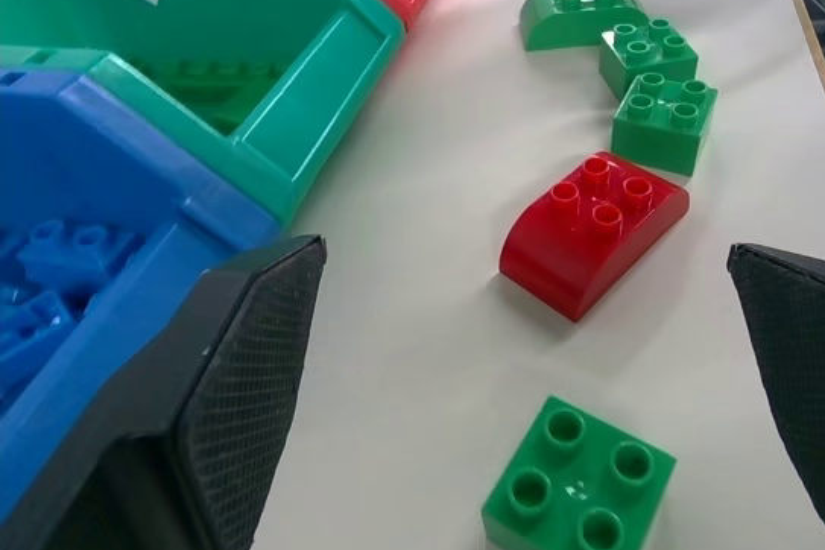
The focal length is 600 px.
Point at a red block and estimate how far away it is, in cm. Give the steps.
Location: (575, 242)
Endpoints: (528, 290), (644, 172)
Size in pixels = √((644 - 528)² + (290 - 172)²) = 165 px
Physical size ≈ 5.2 cm
Distance from the camera = focal length · physical size / size in pixels = 600 · 5.2 / 165 = 18.9 cm
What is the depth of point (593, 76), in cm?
27.2
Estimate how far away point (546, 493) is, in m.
0.12
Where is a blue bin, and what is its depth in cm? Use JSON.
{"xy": [113, 219], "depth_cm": 17.5}
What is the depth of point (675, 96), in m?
0.23
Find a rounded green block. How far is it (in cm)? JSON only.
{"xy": [254, 61], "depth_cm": 27.7}
